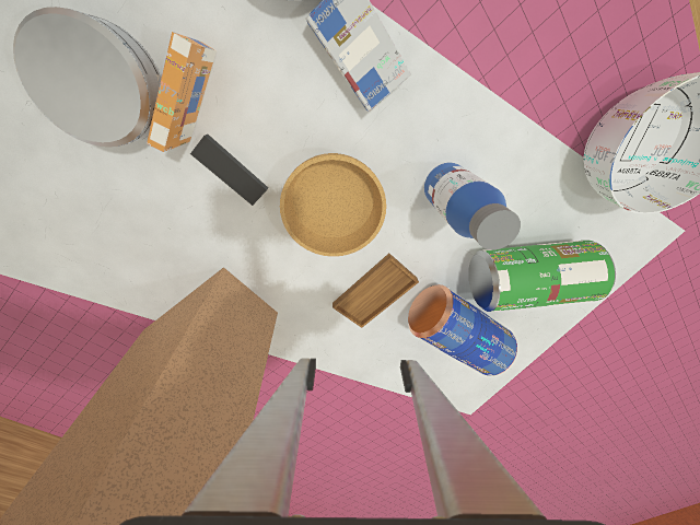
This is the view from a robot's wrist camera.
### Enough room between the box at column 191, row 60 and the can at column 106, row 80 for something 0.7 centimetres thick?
Yes

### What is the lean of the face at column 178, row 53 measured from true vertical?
Around 90 deg

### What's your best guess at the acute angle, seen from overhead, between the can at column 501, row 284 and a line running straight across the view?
Around 5 deg

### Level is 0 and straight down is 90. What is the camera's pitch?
Around 59 deg

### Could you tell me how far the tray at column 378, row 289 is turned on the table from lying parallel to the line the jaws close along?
Around 48 deg

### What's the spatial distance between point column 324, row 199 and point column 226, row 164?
Around 9.3 centimetres

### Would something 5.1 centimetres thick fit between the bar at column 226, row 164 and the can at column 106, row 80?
No

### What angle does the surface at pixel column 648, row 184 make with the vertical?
Around 24 deg

